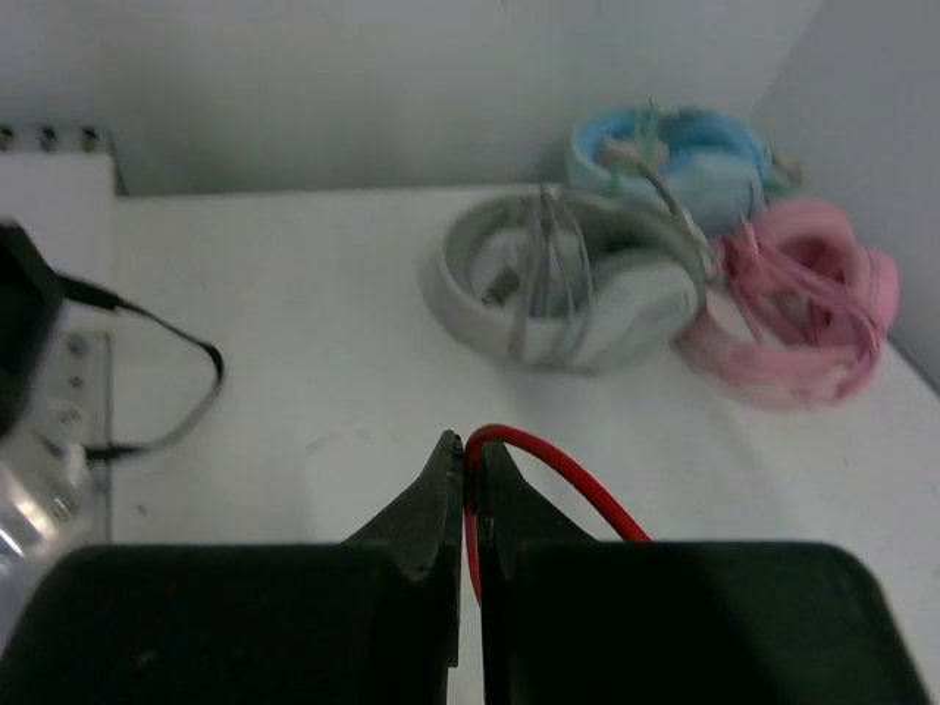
(1) In a left-right mirrored copy of the photo, which side of the pink headphones at 804,282 is the grey headphones at 605,279 on, right or left?
Solution: right
(2) To slide the pink headphones at 804,282 toward the grey headphones at 605,279, which way do I push it, left or right, from the camera's view?
Solution: left
(3) Bucketing x into two bins where bin 0 is the right half, which does the blue headphones at 716,168 fall in, column 0 or column 1?
Solution: column 0
(4) In standard image coordinates, where y grows downward, which of the blue headphones at 716,168 or the pink headphones at 804,282 has the larger y value?
Solution: the pink headphones
